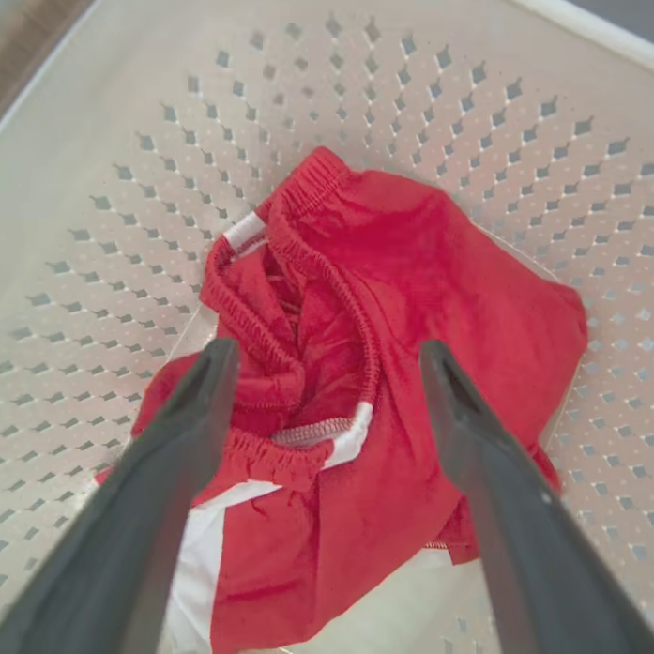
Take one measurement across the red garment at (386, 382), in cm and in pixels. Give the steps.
True size ≈ 18.2 cm
Edges: (365, 592), (408, 179)
Size in pixels = √((408 − 365)² + (592 − 179)²) = 415 px
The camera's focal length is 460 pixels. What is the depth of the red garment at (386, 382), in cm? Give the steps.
Depth = focal length × true size ÷ size in pixels = 460 × 18.2 ÷ 415 = 20.2 cm
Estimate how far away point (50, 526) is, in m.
0.192
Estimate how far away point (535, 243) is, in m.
0.203
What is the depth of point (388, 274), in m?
0.193
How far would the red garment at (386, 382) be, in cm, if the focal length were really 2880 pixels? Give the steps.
Depth = focal length × true size ÷ size in pixels = 2880 × 18.2 ÷ 415 = 126.3 cm
